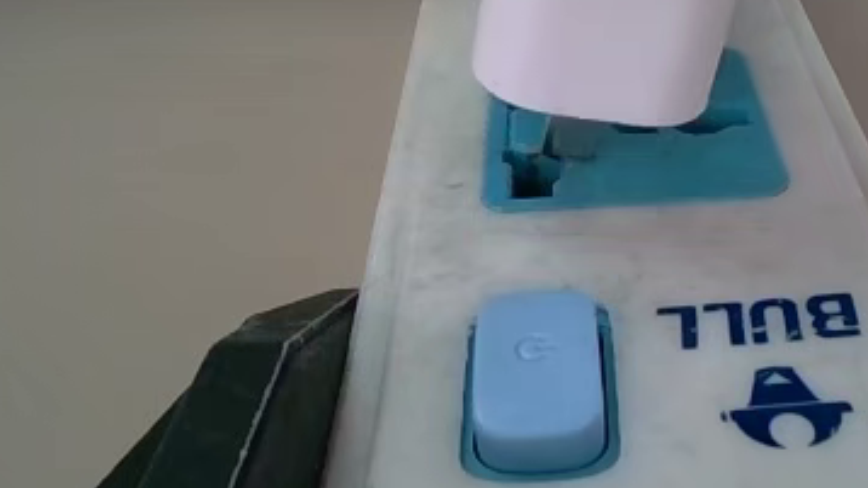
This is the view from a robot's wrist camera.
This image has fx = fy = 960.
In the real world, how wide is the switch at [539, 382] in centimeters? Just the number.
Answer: 1.1
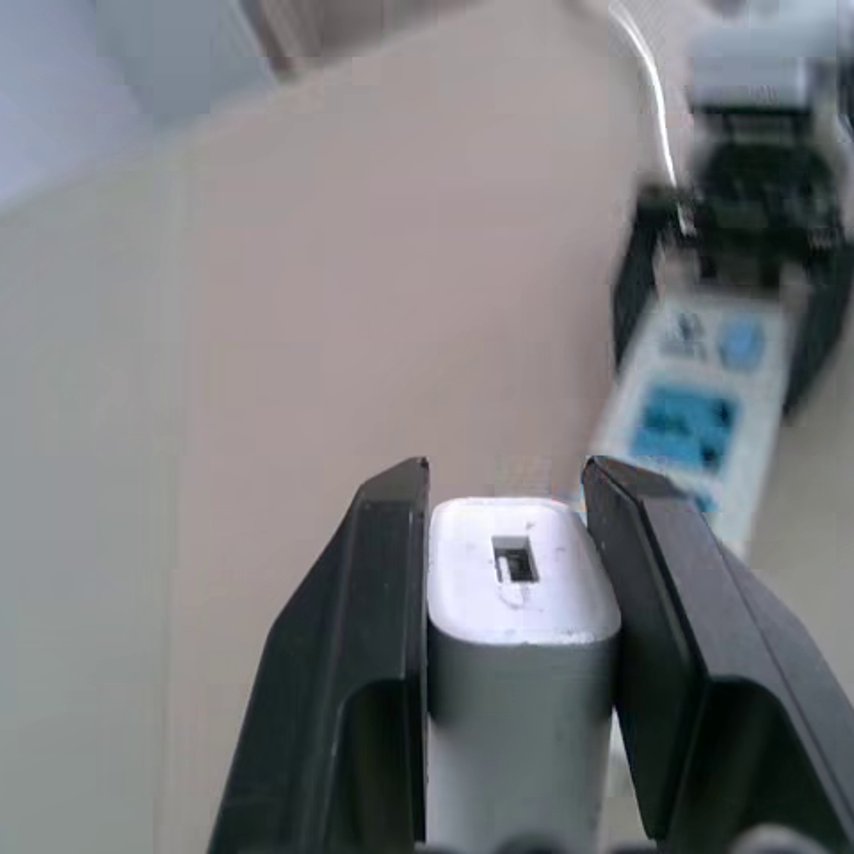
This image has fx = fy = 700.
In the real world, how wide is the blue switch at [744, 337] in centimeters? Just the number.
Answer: 1.6
